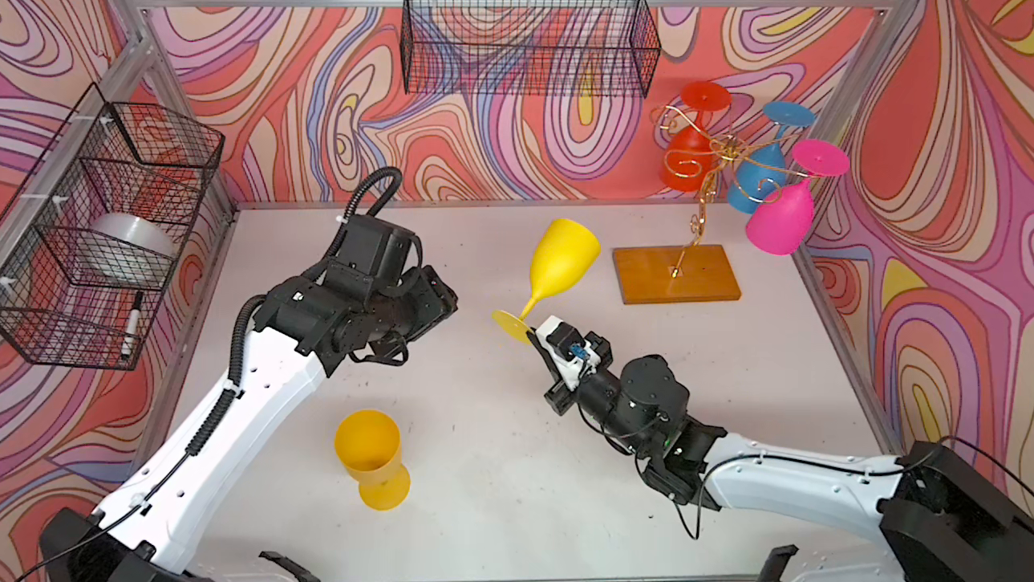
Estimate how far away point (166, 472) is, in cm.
41.8
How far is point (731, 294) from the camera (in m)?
1.086
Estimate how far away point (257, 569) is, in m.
0.595
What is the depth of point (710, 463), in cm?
60.2
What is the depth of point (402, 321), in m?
0.635
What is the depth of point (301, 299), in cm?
51.1
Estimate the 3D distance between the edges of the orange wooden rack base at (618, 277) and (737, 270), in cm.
22.6
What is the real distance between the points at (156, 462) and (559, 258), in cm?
55.0
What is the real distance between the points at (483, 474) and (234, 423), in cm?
51.0
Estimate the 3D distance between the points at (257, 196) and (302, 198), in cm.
9.5
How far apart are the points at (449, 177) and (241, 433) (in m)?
0.860
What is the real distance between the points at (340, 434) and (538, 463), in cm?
31.3
